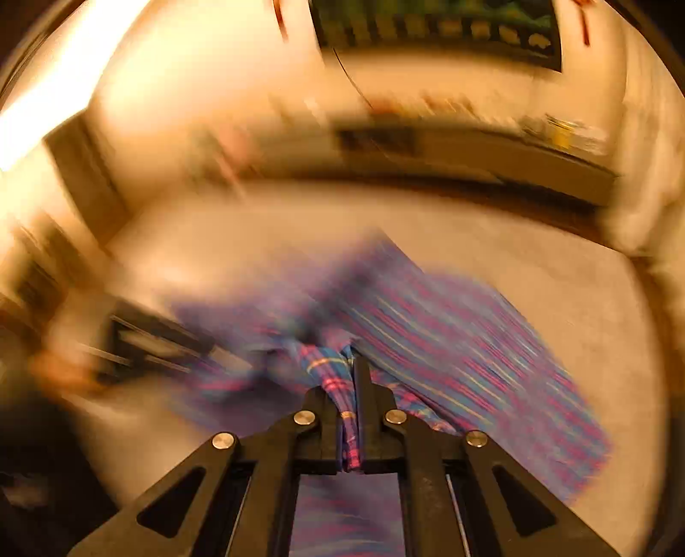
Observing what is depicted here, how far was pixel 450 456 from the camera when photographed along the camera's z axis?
0.206 feet

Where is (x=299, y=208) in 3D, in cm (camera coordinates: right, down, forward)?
(-9.5, -18.5, 53.5)

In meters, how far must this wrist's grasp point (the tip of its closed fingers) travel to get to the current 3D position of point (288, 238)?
0.384

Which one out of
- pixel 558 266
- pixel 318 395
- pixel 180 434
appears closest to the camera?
pixel 318 395

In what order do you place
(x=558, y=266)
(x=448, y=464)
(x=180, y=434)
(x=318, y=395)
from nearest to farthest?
(x=448, y=464), (x=318, y=395), (x=180, y=434), (x=558, y=266)

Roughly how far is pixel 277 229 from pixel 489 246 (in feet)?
1.324

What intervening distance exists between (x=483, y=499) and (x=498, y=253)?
17.77 inches

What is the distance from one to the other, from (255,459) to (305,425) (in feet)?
0.072

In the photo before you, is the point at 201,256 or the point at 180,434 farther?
the point at 201,256

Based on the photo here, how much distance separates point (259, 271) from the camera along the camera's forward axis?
419mm

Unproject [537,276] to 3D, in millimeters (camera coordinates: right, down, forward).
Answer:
(337, -32, 364)

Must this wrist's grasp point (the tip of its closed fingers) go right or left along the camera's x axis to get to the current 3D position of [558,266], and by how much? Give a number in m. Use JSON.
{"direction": "right", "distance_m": 0.407}

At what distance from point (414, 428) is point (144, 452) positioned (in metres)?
0.374

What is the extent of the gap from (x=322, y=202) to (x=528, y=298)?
442 millimetres

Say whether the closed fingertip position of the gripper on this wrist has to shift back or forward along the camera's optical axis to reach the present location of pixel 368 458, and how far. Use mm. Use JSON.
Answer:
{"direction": "back", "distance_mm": 62}

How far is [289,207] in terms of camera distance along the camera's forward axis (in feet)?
1.775

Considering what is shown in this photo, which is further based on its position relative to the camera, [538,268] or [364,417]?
[538,268]

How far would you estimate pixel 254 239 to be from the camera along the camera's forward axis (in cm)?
48.0

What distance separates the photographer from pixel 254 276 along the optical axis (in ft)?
1.357

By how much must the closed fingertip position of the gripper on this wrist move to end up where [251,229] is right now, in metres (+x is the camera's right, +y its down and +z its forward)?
(-0.192, -0.171, 0.374)

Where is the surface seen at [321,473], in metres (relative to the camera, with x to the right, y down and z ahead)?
(-0.007, 0.056, 0.068)

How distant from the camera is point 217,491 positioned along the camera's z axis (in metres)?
0.046

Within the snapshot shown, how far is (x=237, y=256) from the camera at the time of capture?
1.482 feet

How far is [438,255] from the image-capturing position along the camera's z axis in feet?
1.348

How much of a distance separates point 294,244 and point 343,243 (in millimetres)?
87

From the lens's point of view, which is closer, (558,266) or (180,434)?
(180,434)

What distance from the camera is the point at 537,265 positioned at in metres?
0.379
